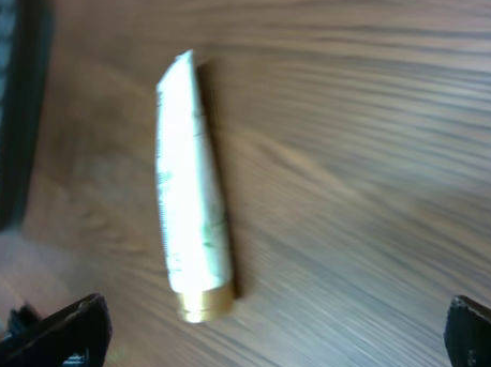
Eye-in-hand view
Check whether the width of the gold cap is under 0.039 meters. Return a boolean.
Answer:
true
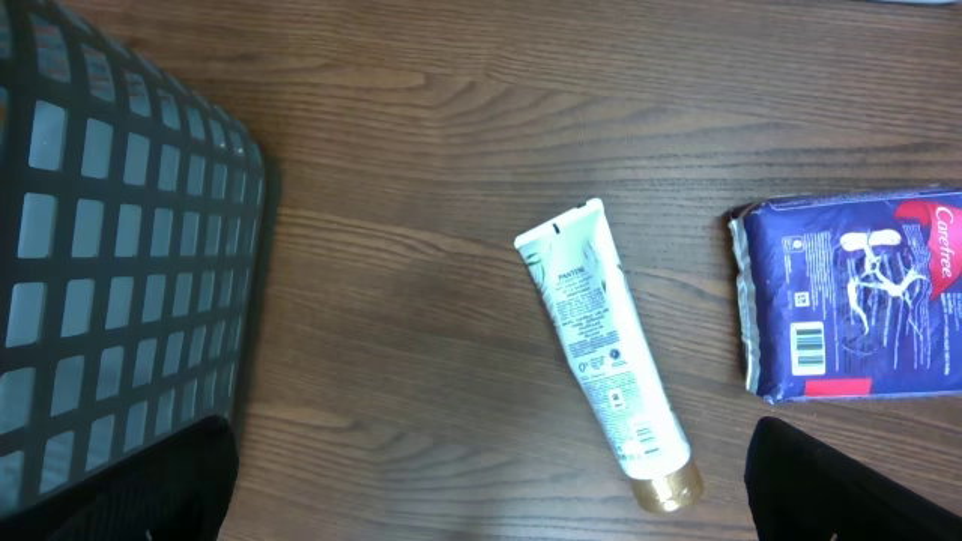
Check whether the width of the white tube is under 0.09 meters. Return a boolean.
Answer:
true
